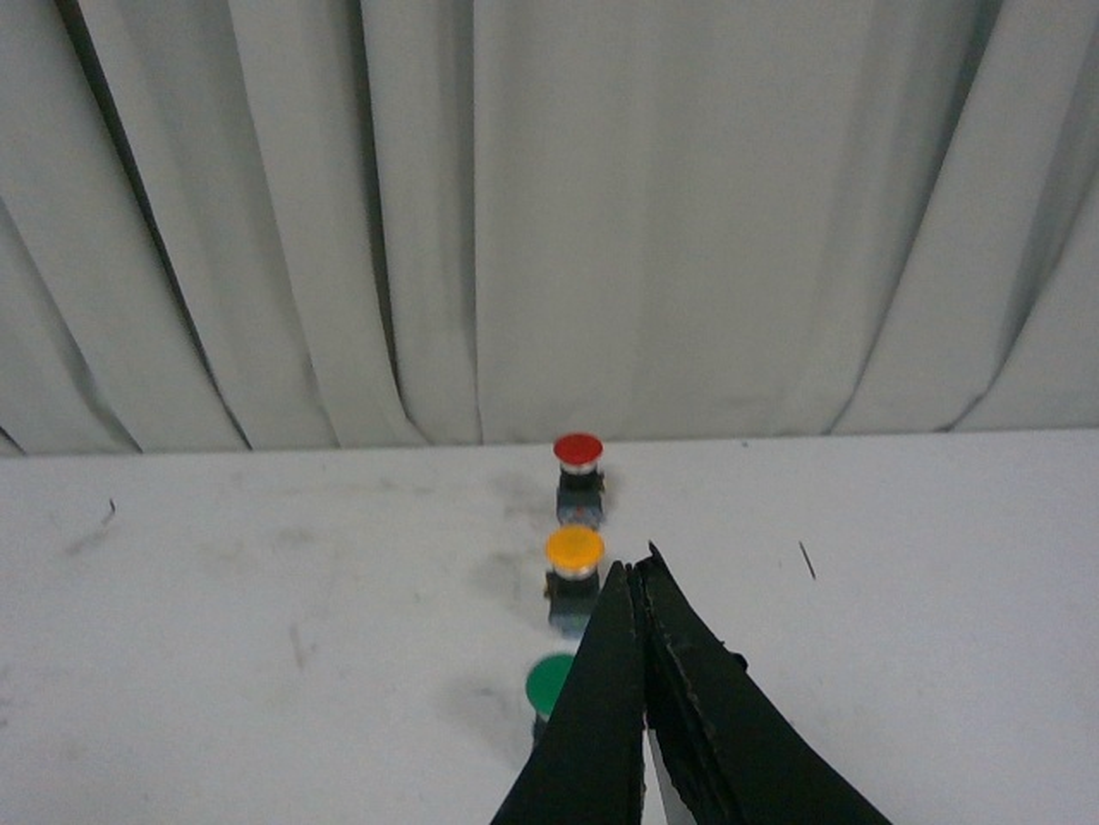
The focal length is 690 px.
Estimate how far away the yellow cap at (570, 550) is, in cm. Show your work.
True span ≈ 3.6 cm
Opposite edges: (546, 550), (603, 550)
Span in the image = 603 − 546 = 57 px
Distance from the camera = focal length × true span ÷ span in the image = 690 × 3.6 ÷ 57 = 43.6 cm
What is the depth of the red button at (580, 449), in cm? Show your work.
True span ≈ 3.7 cm
Opposite edges: (553, 449), (601, 449)
Span in the image = 601 − 553 = 48 px
Distance from the camera = focal length × true span ÷ span in the image = 690 × 3.7 ÷ 48 = 53.2 cm
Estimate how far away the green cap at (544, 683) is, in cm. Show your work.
True span ≈ 2.9 cm
Opposite edges: (534, 706), (557, 654)
Span in the image = √((557 − 534)² + (706 − 654)²) = 57 px
Distance from the camera = focal length × true span ÷ span in the image = 690 × 2.9 ÷ 57 = 35.1 cm
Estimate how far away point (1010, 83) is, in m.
0.448
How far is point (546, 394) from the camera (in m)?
0.608
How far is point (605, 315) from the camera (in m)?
0.551
